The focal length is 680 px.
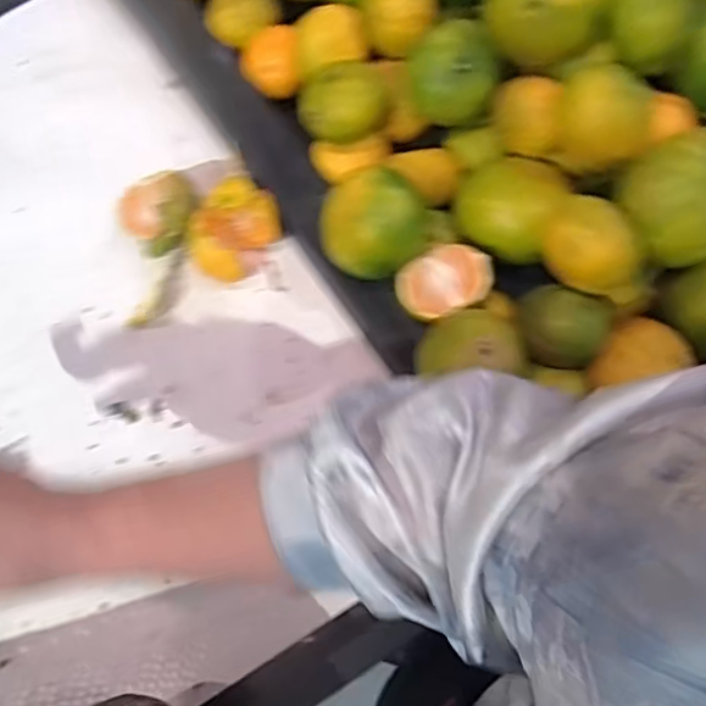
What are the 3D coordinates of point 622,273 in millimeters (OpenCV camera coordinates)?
(158, -44, 429)

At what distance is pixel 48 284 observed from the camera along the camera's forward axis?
544 mm

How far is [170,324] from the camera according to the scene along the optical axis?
0.52 meters

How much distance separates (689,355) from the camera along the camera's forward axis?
18.35 inches

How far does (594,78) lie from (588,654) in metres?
0.36

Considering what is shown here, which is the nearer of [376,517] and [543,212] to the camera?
[376,517]

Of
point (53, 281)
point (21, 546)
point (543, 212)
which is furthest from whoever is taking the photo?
point (53, 281)

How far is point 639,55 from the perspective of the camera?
1.516 ft

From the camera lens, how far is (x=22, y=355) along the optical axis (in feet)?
1.71

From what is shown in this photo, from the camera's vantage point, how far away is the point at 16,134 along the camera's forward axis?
1.941 ft

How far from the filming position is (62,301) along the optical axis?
537 mm

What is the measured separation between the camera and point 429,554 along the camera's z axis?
28.1 centimetres

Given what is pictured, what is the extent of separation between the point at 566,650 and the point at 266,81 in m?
0.50

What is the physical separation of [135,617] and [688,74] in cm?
53.0

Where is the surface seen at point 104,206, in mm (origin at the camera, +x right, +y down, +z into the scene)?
(-211, -119, 564)

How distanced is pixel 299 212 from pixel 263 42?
13.4cm

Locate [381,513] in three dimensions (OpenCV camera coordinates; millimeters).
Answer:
(11, 71, 291)

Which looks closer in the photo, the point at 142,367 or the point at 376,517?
the point at 376,517

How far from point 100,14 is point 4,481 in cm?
50.5

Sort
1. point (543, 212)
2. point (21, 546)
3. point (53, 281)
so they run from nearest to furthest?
1. point (21, 546)
2. point (543, 212)
3. point (53, 281)

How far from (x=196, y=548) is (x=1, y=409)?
304mm

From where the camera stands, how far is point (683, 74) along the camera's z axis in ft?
1.64

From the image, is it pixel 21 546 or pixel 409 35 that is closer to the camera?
pixel 21 546
